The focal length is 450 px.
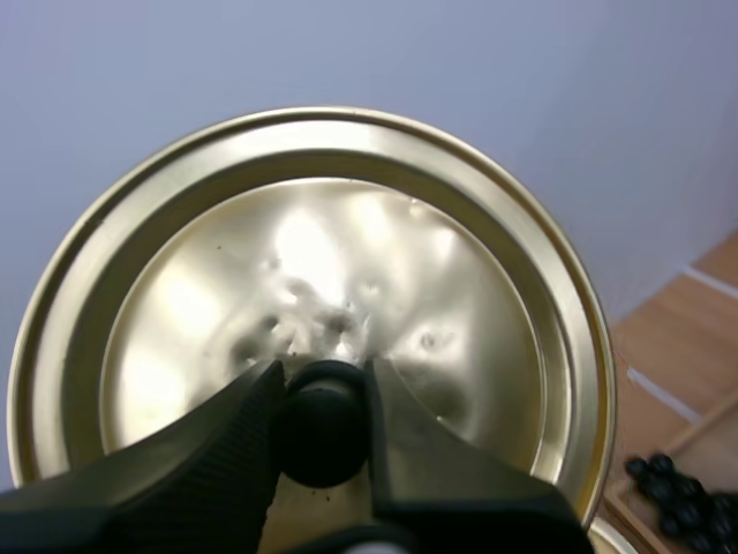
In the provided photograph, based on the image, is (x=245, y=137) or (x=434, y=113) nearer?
(x=245, y=137)

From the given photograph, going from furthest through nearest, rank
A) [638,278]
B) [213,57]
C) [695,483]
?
[638,278] → [695,483] → [213,57]

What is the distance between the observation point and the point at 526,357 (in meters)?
0.169

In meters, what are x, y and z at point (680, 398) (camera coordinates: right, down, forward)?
(0.329, 0.134, 0.481)

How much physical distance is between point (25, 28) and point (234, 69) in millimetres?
97

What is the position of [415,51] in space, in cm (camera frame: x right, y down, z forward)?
(2.6, -15.3, 30.3)

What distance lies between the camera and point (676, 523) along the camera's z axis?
379 mm

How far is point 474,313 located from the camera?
6.67 inches

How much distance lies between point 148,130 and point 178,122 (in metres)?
0.017

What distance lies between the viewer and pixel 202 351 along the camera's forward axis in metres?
0.160

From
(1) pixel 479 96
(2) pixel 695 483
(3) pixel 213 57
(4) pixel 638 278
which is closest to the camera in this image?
(3) pixel 213 57

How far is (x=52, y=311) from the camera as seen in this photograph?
15.0cm

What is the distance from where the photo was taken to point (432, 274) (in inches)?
6.68

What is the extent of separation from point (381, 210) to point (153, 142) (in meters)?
0.166

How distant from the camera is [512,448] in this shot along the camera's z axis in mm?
165

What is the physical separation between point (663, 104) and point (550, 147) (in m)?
0.141

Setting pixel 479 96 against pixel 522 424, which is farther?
pixel 479 96

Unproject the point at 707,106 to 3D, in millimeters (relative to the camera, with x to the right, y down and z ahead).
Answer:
(344, -176, 463)

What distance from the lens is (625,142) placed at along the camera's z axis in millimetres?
435

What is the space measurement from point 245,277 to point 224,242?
1.5 cm

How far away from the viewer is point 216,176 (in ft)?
0.524

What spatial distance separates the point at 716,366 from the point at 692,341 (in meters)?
0.039

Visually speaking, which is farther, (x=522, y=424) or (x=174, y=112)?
(x=174, y=112)
